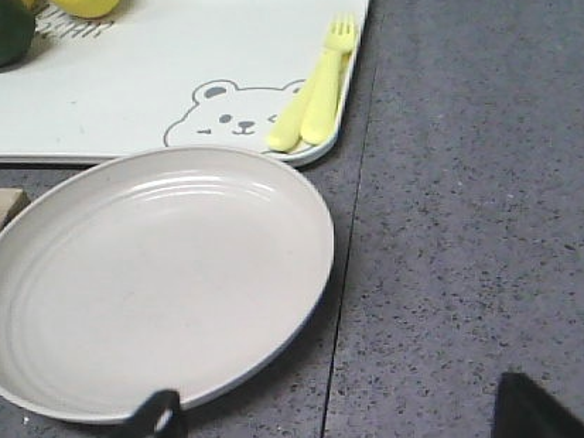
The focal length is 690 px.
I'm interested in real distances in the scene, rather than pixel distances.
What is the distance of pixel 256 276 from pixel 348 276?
0.05 m

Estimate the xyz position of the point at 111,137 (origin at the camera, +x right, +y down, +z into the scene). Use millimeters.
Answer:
(-131, -59, 518)

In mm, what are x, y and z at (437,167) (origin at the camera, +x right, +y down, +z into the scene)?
(94, -33, 446)

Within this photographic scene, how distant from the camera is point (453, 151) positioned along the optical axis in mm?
454

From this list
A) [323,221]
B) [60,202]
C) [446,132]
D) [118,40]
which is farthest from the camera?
[118,40]

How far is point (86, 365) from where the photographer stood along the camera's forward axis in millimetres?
367

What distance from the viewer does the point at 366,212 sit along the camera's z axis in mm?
424

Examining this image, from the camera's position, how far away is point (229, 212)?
43.6 centimetres

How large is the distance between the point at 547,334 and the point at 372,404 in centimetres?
9.5

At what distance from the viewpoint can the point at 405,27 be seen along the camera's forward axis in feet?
1.91

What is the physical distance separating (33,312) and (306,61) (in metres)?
0.28

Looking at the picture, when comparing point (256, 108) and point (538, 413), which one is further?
point (256, 108)

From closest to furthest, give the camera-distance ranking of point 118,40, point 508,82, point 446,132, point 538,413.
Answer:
point 538,413
point 446,132
point 508,82
point 118,40

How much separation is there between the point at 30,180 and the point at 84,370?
0.615ft

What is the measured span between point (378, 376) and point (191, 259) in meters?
0.14

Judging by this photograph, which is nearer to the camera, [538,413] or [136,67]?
[538,413]

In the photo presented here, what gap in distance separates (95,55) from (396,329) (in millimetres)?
389

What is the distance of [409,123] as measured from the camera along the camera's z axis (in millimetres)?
484

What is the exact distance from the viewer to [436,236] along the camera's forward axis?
400mm

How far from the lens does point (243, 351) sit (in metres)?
0.35

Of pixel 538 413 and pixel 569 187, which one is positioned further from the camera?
pixel 569 187

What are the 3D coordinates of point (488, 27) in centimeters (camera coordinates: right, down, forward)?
(16.0, -15.5, 56.4)

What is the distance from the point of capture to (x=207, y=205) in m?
0.44
